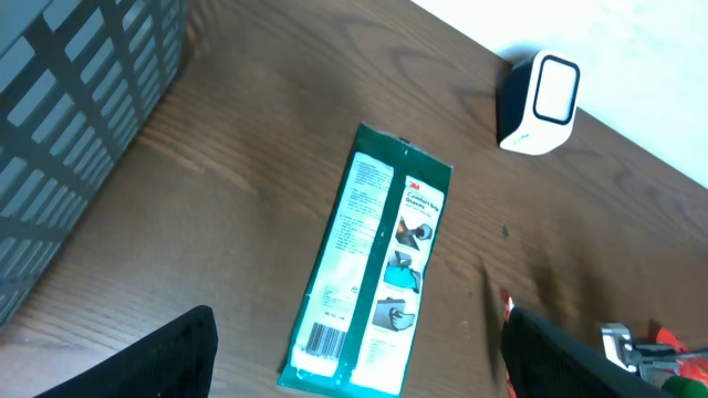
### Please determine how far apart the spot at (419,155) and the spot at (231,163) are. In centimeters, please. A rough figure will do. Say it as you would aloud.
twenty-three centimetres

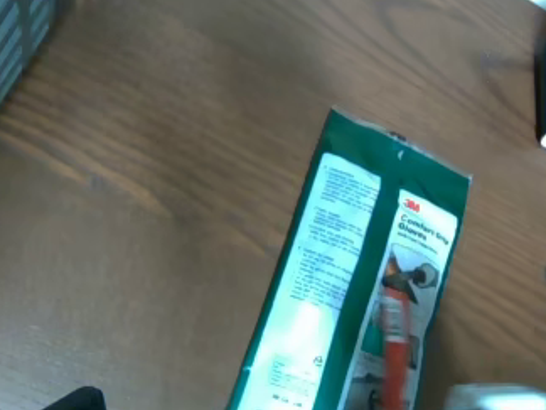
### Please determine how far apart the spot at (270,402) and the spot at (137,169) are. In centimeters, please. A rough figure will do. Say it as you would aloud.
eighteen centimetres

